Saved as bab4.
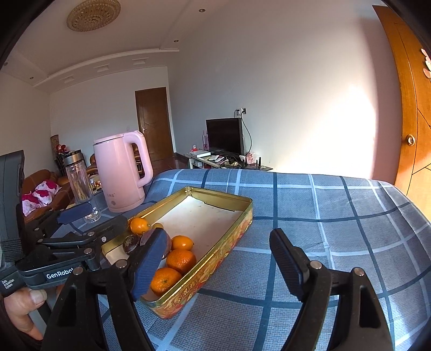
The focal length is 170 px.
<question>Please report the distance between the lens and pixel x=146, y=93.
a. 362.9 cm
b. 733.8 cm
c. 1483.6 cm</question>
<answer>a</answer>
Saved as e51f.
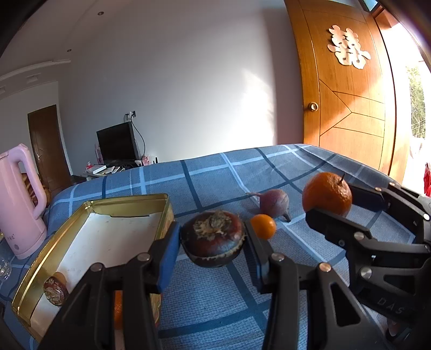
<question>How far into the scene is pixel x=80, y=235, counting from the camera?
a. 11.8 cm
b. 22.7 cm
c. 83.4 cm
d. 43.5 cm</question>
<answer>b</answer>
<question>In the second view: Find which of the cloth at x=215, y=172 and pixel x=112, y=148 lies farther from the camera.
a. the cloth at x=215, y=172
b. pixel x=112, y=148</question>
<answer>b</answer>
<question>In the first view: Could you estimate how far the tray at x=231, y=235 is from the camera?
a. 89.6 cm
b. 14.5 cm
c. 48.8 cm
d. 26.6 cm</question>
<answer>d</answer>
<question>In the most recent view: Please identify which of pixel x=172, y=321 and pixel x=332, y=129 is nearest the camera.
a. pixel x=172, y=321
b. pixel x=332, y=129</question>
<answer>a</answer>
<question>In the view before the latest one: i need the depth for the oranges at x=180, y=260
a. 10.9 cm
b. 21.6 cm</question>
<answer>b</answer>
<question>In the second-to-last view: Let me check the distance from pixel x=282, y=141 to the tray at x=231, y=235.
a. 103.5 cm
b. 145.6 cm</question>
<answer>b</answer>
